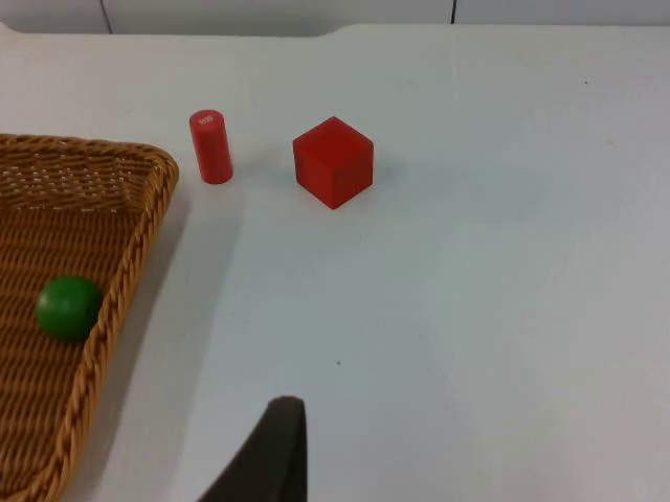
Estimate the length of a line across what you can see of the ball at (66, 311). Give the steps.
Actual size ≈ 4.5 cm
Endpoints: (57, 339), (78, 276)
Size in the image = sqrt((78 - 57)^2 + (339 - 276)^2) = 66 px
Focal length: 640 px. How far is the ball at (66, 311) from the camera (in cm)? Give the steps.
Distance from the camera = focal length * actual size / size in the image = 640 * 4.5 / 66 = 43.6 cm
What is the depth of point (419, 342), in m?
0.456
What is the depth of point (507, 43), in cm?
71.4
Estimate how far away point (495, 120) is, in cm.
62.2
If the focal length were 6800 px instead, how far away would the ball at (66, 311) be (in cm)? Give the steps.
Distance from the camera = focal length * actual size / size in the image = 6800 * 4.5 / 66 = 463.6 cm
